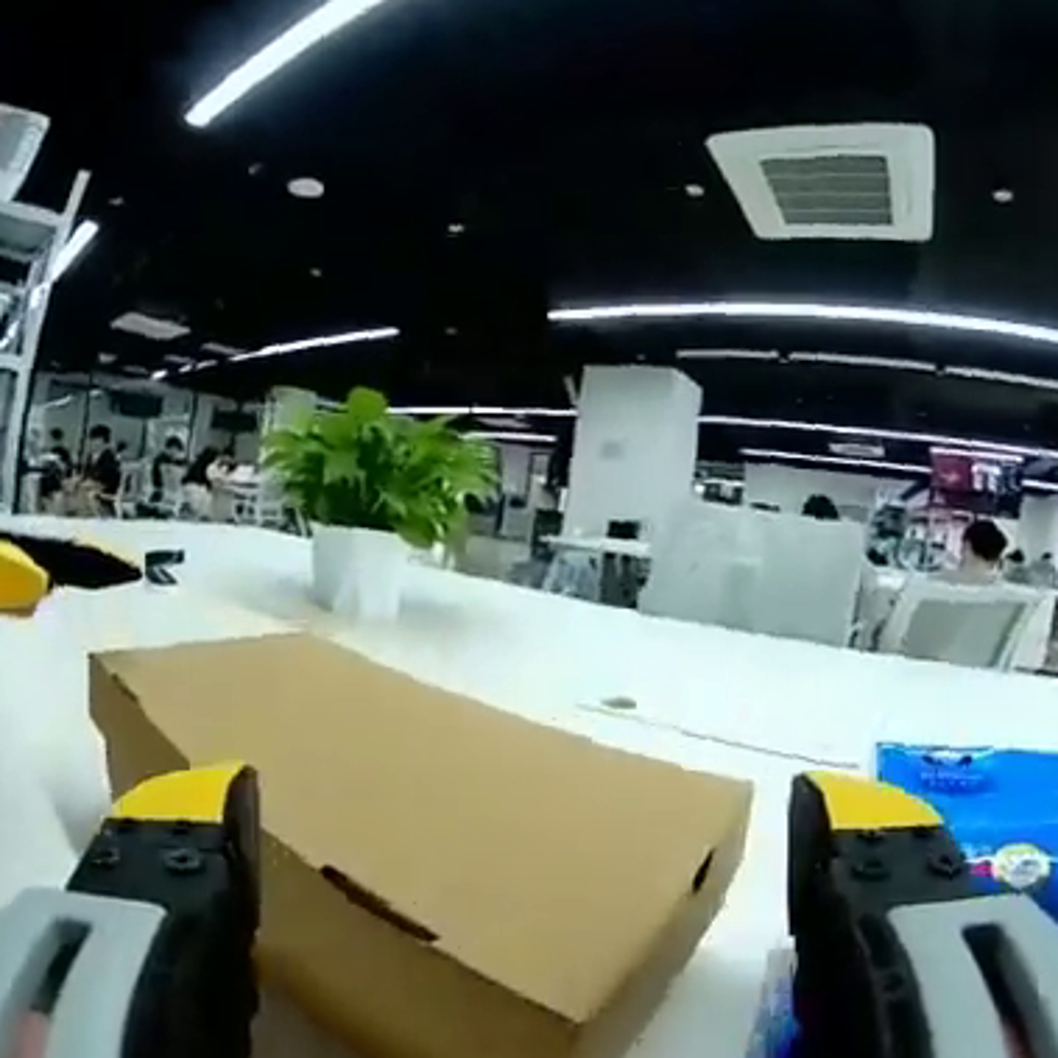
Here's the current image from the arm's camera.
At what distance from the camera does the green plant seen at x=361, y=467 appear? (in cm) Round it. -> 81
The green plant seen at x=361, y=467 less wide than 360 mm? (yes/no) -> Yes.
